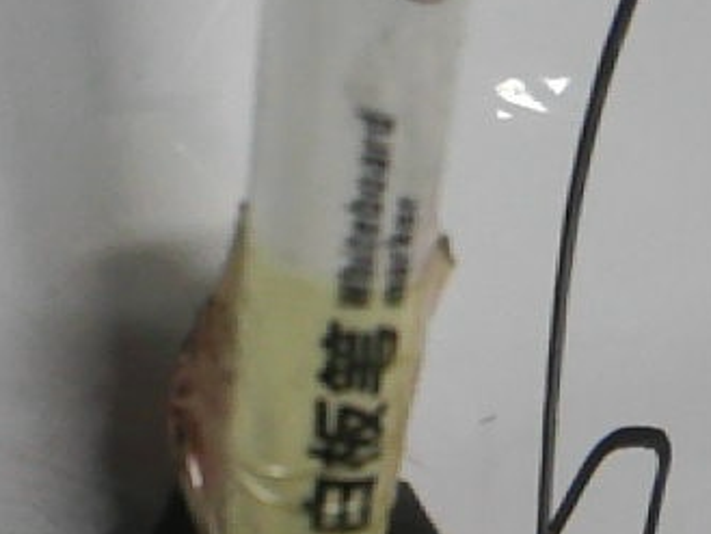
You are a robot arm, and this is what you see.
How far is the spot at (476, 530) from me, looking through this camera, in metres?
approximately 0.151 metres

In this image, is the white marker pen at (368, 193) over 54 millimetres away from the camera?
yes

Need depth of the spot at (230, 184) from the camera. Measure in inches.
approximately 4.4 inches

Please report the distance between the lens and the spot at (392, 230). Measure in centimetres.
approximately 7.8 centimetres

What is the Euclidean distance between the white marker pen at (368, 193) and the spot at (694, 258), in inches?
approximately 4.0 inches

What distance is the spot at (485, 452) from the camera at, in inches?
approximately 5.8 inches

